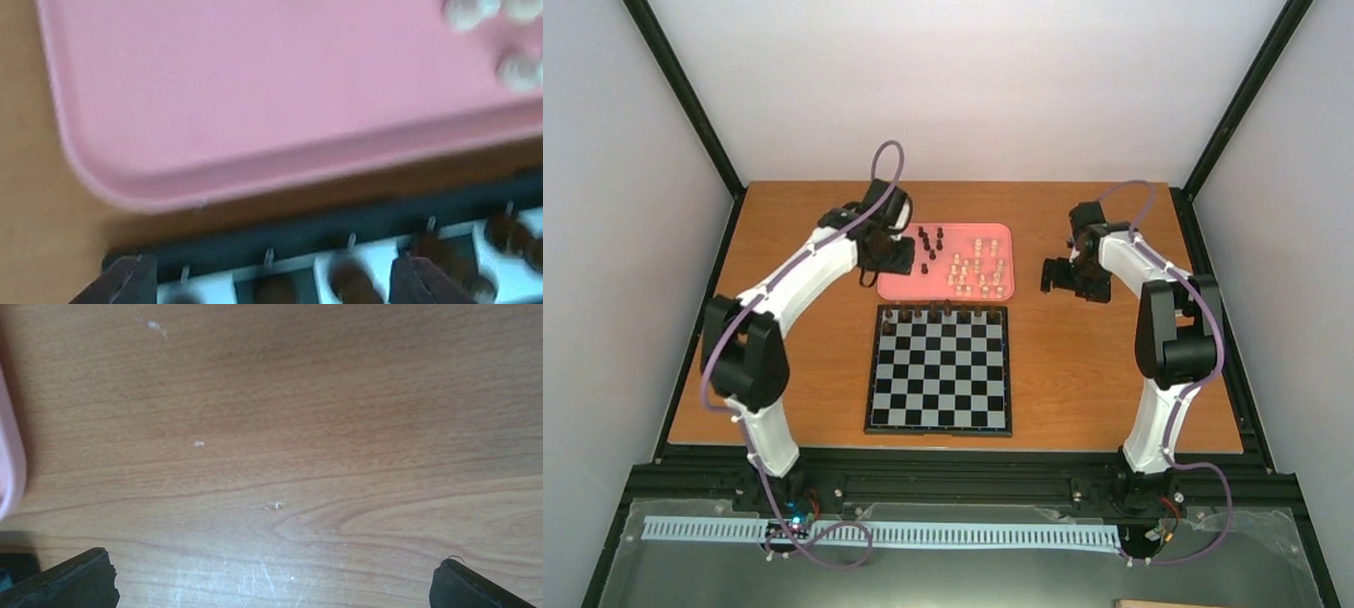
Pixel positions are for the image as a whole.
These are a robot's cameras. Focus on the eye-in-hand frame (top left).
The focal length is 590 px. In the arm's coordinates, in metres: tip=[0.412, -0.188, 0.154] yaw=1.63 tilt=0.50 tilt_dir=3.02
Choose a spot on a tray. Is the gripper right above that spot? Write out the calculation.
Tray: at (172, 48)
Where the gripper would land: (241, 193)
Gap right in the picture ≈ -0.028 m
Gap up in the picture ≈ 0.056 m
Picture right, in the arm's axes = (cos(yaw), sin(yaw)) = (cos(1.63), sin(1.63)) = (-0.059, 0.998)
Picture up, in the arm's axes = (-sin(yaw), cos(yaw)) = (-0.998, -0.059)
Move = gap right × picture right + gap up × picture up = -0.028 × (-0.059, 0.998) + 0.056 × (-0.998, -0.059) = (-0.054, -0.031) m
Target = tip + move = (0.412, -0.188) + (-0.054, -0.031) = (0.358, -0.219) m
Distance to move = √((-0.054)² + (-0.031)²) = 0.062 m
Lined up (within 0.02 m)? 0.062 ≥ 0.02, so no
